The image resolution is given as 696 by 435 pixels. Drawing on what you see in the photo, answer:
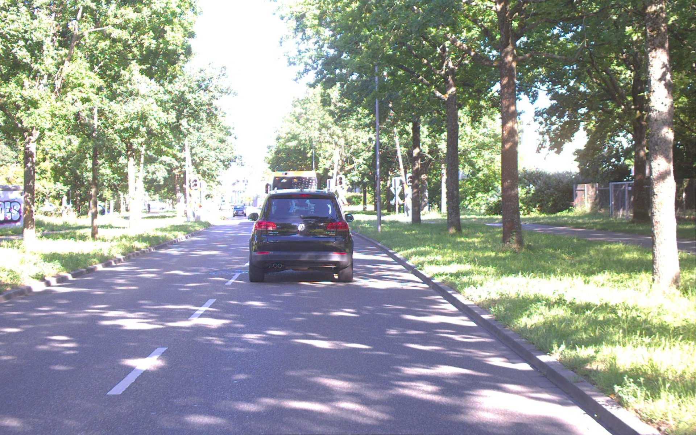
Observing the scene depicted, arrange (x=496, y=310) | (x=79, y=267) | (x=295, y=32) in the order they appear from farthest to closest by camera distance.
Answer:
(x=295, y=32)
(x=79, y=267)
(x=496, y=310)

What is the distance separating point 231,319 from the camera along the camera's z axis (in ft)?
50.3

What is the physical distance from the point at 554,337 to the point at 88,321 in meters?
6.57

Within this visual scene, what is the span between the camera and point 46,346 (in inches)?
516

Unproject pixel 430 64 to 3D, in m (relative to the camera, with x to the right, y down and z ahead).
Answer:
(2.76, -4.81, 40.54)

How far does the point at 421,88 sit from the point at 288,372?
1197 inches

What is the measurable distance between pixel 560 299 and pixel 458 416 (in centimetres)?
729

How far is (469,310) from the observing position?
16745mm

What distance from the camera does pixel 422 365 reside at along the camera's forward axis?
11.3 metres

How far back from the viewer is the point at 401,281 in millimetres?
22259

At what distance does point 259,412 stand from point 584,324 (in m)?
5.04

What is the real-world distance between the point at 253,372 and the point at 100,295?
975cm

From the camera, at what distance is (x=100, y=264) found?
2801 cm

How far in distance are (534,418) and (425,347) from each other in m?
4.12

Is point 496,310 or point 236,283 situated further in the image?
point 236,283

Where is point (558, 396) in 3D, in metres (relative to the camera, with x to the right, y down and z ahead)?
(1.63, 1.39, 9.52)

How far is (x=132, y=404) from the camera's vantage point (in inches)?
360

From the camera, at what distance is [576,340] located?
11678mm

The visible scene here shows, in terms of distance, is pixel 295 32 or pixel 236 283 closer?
pixel 236 283

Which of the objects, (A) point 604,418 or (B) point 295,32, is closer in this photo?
(A) point 604,418

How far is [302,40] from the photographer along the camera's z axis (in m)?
40.8

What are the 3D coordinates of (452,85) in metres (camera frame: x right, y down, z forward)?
(3.52, -4.18, 40.88)

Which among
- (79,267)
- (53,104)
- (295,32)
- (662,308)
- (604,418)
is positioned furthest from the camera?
(295,32)
